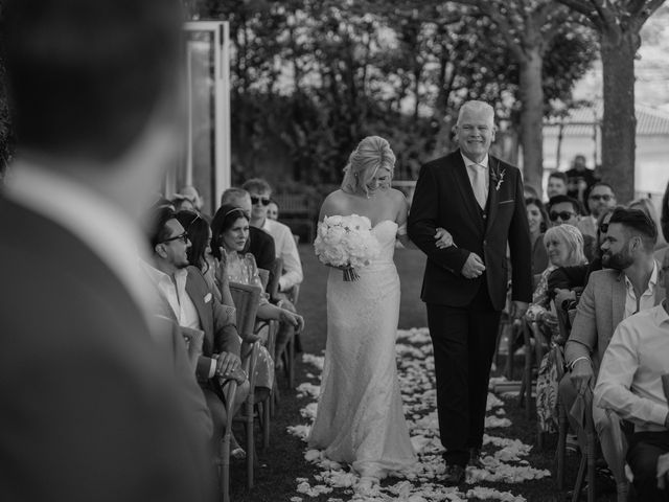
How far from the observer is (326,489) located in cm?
615

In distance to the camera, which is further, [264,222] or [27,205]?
[264,222]

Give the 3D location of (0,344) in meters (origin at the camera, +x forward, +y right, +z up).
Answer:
(0.89, -0.28, -0.08)

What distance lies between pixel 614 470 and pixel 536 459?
7.21ft

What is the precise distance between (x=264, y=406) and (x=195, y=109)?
750 cm

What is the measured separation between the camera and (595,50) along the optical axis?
94.4ft

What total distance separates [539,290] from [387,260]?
1527 millimetres

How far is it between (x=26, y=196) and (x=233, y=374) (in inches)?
185

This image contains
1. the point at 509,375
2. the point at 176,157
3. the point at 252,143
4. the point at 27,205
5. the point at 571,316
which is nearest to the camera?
the point at 27,205

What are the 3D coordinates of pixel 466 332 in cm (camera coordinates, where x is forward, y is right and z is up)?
(651, 80, -49)

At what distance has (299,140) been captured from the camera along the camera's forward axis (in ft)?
96.7

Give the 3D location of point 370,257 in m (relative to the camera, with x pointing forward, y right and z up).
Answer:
(6.68, 0.23, -0.04)

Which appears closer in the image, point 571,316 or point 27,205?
point 27,205

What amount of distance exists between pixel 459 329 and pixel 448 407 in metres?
0.47

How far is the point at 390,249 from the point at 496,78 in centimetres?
2304

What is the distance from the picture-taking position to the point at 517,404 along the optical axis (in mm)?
8883

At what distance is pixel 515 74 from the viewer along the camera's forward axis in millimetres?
29000

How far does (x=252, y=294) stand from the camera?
6.59m

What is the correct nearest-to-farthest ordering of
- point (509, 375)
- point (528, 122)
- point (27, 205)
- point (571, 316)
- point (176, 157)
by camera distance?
point (27, 205), point (176, 157), point (571, 316), point (509, 375), point (528, 122)

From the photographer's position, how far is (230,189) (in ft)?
29.7

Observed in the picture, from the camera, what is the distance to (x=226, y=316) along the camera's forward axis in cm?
595

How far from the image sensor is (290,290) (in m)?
9.66

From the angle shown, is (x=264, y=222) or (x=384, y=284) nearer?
(x=384, y=284)
